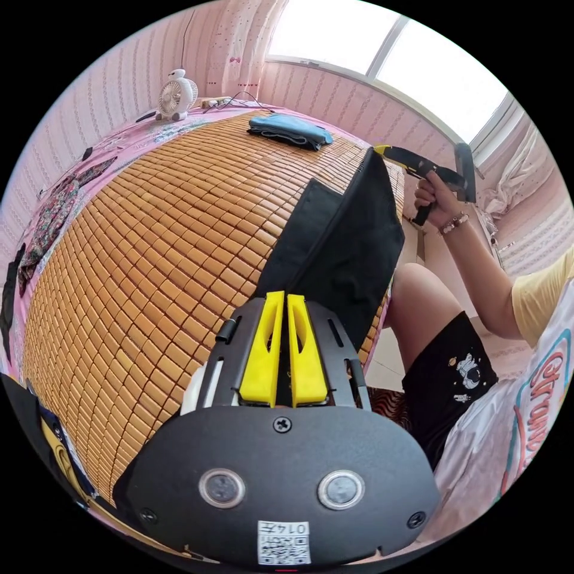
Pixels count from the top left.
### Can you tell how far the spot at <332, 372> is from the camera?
6.9 centimeters.

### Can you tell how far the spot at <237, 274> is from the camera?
28.0 centimeters.

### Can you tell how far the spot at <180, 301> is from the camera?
24.7 centimeters.

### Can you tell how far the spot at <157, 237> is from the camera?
27.2 centimeters.

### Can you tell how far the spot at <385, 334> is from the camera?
97.5 centimeters.

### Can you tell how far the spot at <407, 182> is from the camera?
115.5 centimeters.

